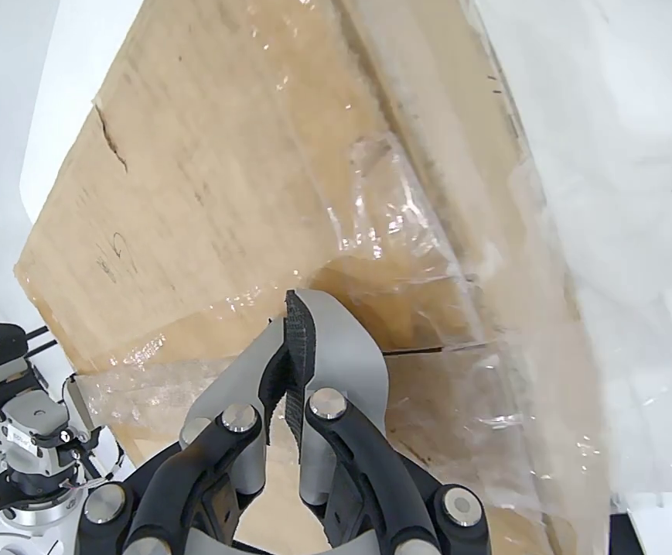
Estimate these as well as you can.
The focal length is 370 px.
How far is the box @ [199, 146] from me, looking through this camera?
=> 4.4 inches
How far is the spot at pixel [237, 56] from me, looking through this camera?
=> 3.6 inches
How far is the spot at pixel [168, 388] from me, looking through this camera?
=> 7.9 inches
